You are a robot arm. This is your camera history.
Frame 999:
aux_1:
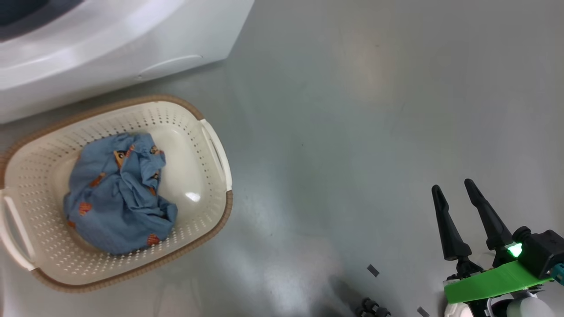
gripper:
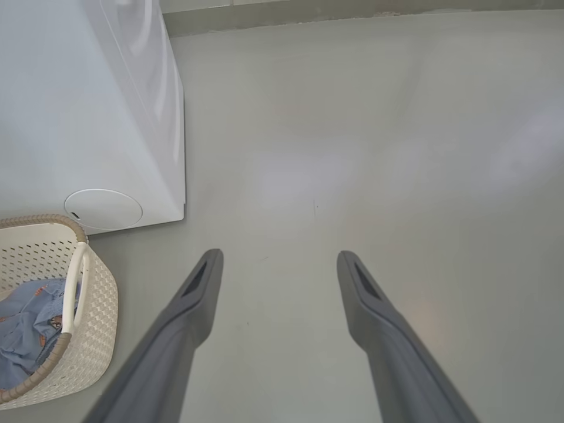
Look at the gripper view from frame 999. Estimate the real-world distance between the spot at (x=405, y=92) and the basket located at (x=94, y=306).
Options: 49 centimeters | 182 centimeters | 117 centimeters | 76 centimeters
76 centimeters
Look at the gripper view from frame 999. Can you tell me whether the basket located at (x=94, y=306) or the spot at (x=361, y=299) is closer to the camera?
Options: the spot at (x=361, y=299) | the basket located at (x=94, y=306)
the spot at (x=361, y=299)
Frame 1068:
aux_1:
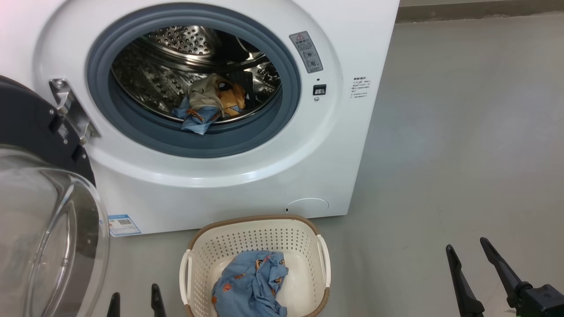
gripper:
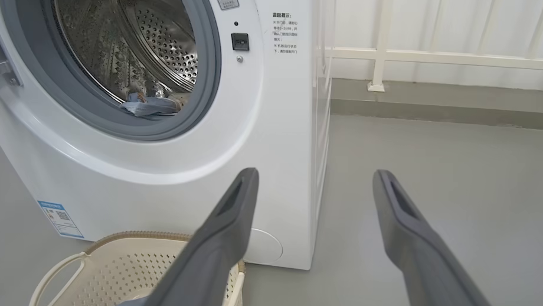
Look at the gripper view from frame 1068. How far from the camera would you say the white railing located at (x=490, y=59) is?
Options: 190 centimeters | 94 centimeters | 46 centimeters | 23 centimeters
94 centimeters
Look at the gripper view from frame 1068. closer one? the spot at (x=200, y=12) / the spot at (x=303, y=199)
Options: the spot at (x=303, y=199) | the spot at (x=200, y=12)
the spot at (x=200, y=12)
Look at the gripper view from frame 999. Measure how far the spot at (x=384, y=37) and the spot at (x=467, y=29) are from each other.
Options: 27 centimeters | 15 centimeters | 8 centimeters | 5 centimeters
27 centimeters
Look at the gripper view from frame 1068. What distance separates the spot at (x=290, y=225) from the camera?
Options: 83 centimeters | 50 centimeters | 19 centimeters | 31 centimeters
50 centimeters
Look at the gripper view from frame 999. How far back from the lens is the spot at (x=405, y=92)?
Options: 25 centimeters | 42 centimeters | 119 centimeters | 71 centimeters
71 centimeters
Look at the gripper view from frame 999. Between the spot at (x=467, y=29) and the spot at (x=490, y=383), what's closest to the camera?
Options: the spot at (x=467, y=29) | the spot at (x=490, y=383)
the spot at (x=490, y=383)
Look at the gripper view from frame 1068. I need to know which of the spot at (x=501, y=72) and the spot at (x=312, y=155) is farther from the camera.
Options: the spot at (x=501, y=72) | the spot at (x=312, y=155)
the spot at (x=501, y=72)
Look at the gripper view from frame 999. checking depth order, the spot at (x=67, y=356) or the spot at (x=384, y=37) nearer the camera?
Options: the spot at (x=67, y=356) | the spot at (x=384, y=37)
the spot at (x=67, y=356)
